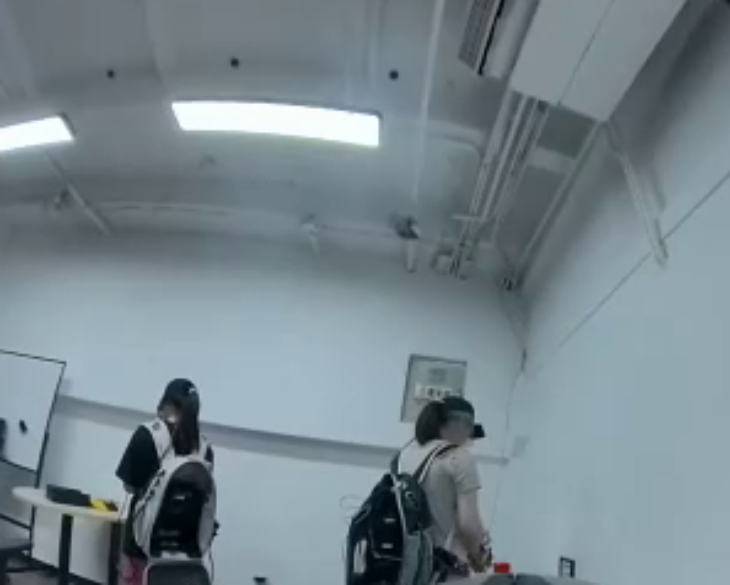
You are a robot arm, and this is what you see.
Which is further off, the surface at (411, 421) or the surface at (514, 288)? The surface at (514, 288).
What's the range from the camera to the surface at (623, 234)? 5.1 feet.
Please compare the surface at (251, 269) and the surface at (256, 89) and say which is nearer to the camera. The surface at (256, 89).
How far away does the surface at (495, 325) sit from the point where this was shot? 10.0 feet.
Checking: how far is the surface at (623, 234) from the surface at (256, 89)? 8.3 feet.
